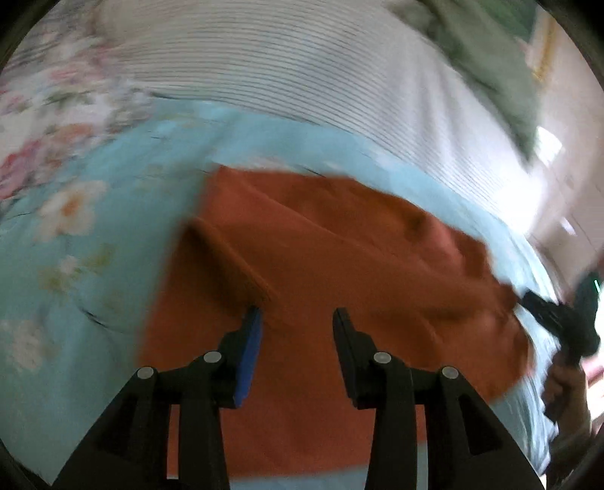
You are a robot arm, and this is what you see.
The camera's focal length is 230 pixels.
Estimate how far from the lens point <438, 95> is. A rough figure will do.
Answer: Looks like 33 cm.
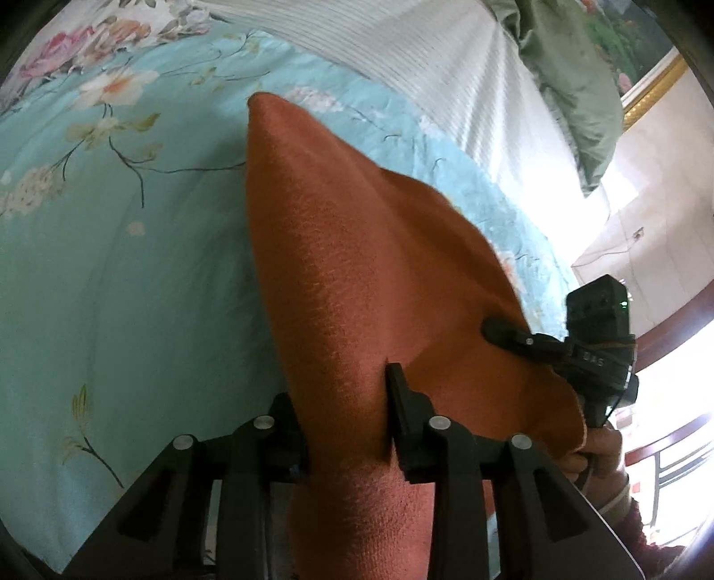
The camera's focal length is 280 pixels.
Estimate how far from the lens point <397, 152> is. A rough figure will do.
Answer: Looks like 33 cm.
